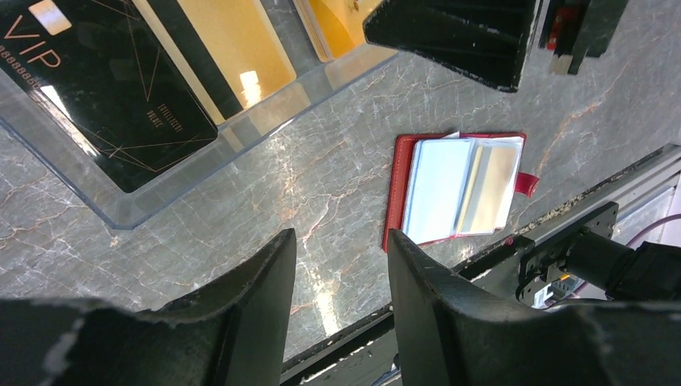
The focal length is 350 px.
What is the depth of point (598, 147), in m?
0.434
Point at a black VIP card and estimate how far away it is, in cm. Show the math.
Position in the image: (83, 58)
Edge pixels: (48, 111), (155, 38)
Span in pixels = √((155 - 48)² + (111 - 38)²) = 130 px
True span ≈ 5.5 cm
Distance = focal length × true span / span in pixels = 350 × 5.5 / 130 = 14.8 cm
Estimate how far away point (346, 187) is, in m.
0.269
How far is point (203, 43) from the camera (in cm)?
18.6
